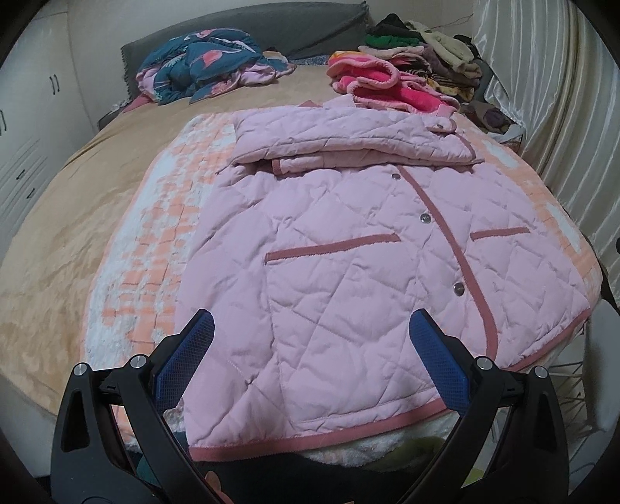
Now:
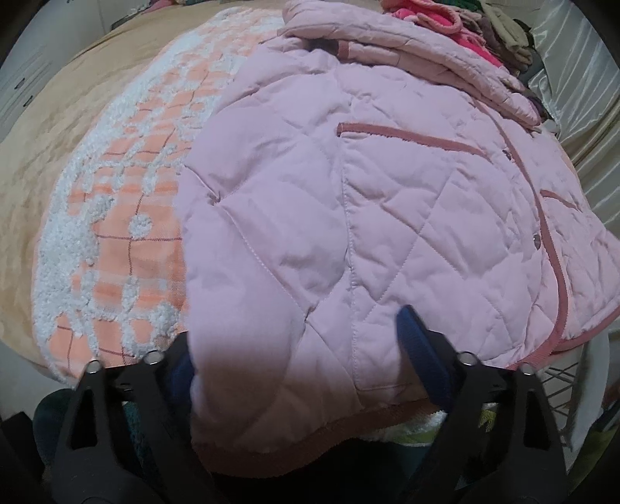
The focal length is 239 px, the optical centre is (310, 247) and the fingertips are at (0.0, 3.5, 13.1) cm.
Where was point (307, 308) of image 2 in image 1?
[249, 376]
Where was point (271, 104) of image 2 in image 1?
[223, 246]
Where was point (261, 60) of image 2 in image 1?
[214, 203]
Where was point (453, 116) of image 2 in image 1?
[365, 207]
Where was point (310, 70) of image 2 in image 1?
[250, 203]
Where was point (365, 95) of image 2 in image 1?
[288, 219]
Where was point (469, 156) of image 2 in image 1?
[366, 248]
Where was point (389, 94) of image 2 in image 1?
[307, 210]
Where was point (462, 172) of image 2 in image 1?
[358, 265]
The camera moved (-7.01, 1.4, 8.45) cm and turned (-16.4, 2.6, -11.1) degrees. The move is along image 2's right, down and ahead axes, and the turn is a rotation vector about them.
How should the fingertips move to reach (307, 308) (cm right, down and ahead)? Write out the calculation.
Same point in image 1: (249, 376)
Lens distortion: too large to triangulate
Depth by eye ≈ 10.7 cm
Right of the camera = (x - centre x) · depth / focal length = (307 - 310) · 10.7 / 239 = -0.1 cm
Down from the camera = (y - centre y) · depth / focal length = (308 - 247) · 10.7 / 239 = 2.7 cm
From the fingertips = (right, down, depth) - fingertips = (-0.1, 2.7, 10.7) - (0.0, 3.5, 13.1) = (-0.1, -0.8, -2.4) cm
Between the fingers? maybe
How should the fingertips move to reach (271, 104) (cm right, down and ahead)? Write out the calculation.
Same point in image 1: (223, 246)
Lens distortion: large, but it has little effect on this depth
Without the rotation = (223, 246) rotated by (16.4, -2.6, 11.1) degrees = (214, 156)
Disparity in x = 214 - 271 = -57 px
Pixels from centre = 214 - 310 = -96 px
Depth = (focal length · move right - pixels from centre · move ahead) / disparity = (239 · (-7.01) - (-96) · 8.45) / (-57) = (-1675.39 - (-811.2)) / (-57) = -864.19 / (-57) = 15.2 cm
Right of the camera ≈ -2.8 cm
Down from the camera ≈ -10.4 cm
From the fingertips = (right, down, depth) - fingertips = (-2.8, -10.4, 15.2) - (0.0, 3.5, 13.1) = (-2.8, -13.9, 2.1) cm
Between the fingers? no
